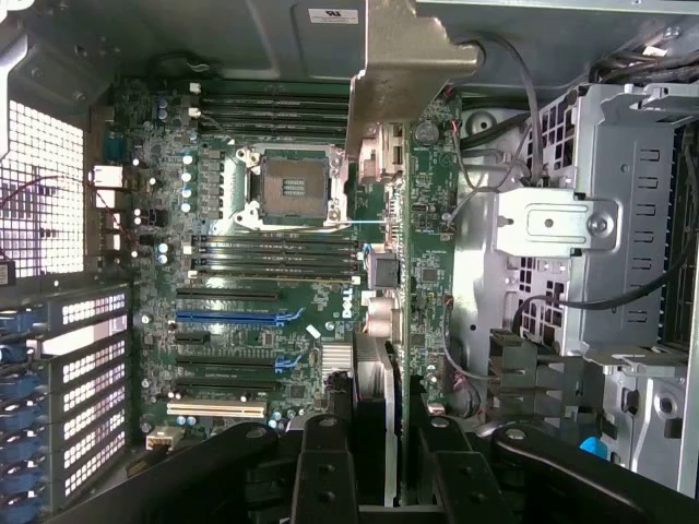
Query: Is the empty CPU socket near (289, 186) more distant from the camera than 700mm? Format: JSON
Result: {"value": false}
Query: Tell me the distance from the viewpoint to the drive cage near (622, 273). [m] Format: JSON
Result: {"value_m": 0.305}
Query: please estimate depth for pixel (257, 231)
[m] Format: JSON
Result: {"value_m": 0.377}
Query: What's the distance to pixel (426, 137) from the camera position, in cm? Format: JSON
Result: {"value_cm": 36.9}
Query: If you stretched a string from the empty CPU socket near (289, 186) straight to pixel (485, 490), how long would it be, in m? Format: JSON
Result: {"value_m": 0.326}
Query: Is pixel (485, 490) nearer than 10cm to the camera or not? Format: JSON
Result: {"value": true}
